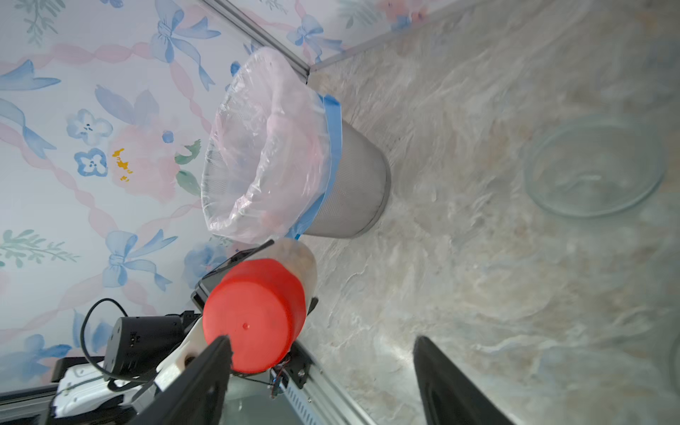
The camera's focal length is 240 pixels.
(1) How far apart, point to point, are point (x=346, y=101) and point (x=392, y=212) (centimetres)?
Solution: About 32.6 centimetres.
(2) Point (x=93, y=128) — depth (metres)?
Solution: 0.546 metres or so.
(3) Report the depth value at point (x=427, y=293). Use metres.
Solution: 0.389 metres from the camera.
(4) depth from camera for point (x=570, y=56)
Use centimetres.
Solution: Roughly 30.9 centimetres from the viewpoint.
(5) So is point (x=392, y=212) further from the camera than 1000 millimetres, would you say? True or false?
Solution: False
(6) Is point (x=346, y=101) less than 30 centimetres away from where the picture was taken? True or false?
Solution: False
